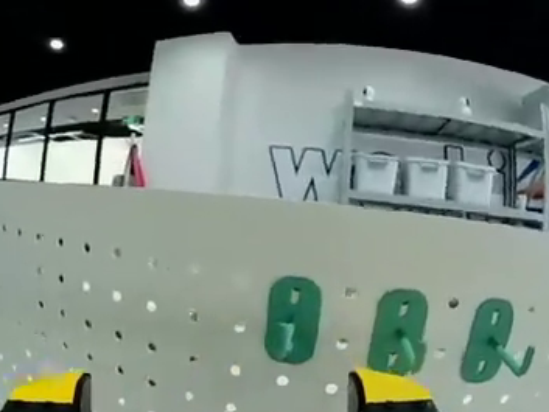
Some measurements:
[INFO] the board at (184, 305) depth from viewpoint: 0.16 m
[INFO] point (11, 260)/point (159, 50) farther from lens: point (159, 50)
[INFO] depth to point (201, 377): 0.16 m
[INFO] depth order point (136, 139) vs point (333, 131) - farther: point (136, 139)
